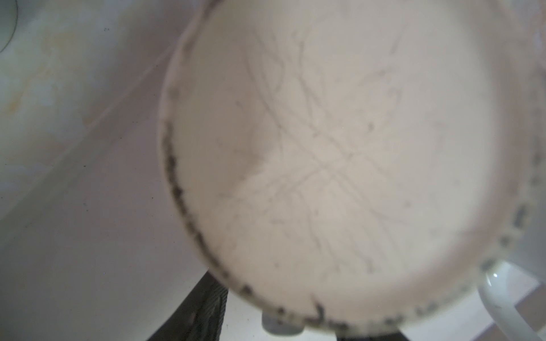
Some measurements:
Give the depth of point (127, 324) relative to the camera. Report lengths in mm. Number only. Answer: 134
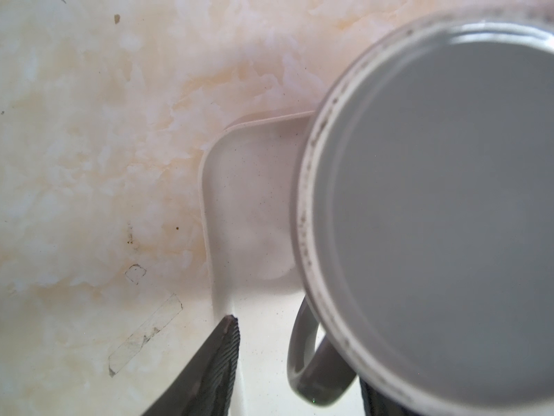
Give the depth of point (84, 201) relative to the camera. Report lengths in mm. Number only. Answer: 179
